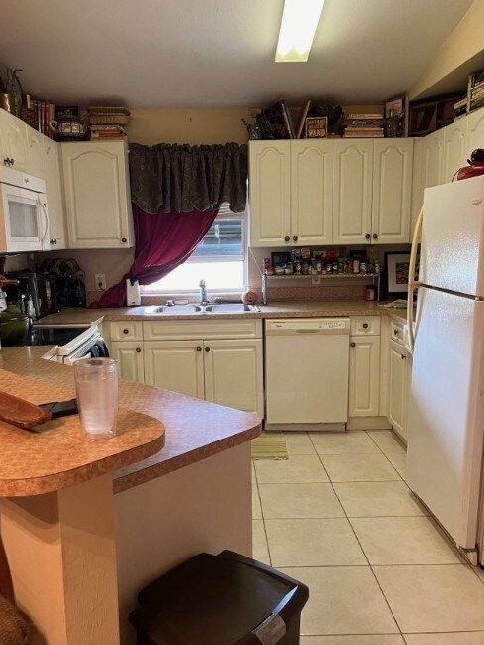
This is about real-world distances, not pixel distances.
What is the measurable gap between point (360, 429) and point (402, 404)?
53 centimetres

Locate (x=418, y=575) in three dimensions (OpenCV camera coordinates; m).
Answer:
(0.75, 1.08, 2.18)

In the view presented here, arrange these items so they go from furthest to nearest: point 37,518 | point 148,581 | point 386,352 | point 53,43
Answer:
1. point 386,352
2. point 53,43
3. point 148,581
4. point 37,518

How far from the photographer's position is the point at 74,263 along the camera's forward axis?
4076 millimetres

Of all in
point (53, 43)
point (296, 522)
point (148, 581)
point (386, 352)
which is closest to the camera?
point (148, 581)

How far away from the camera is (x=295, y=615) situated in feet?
3.62

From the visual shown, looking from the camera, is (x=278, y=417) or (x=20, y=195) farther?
(x=278, y=417)

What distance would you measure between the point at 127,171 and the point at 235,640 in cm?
336

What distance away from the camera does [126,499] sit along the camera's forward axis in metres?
1.20

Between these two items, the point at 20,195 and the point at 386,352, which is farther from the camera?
the point at 386,352

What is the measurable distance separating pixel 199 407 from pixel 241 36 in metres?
2.49

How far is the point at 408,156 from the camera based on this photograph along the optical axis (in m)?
3.73

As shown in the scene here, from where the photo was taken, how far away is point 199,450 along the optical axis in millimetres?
1258

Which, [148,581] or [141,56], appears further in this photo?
[141,56]

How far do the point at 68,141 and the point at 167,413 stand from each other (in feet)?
9.47

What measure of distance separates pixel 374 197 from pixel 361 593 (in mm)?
2680

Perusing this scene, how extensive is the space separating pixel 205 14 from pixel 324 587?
2.99m

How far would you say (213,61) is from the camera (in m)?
3.35

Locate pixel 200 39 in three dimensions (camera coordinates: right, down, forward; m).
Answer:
(-0.25, -1.71, 3.12)

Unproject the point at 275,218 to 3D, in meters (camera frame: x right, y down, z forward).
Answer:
(0.25, -0.76, 3.77)

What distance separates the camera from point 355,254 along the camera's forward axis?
4106 mm

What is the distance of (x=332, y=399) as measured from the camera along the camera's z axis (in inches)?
146

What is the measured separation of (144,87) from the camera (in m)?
3.61
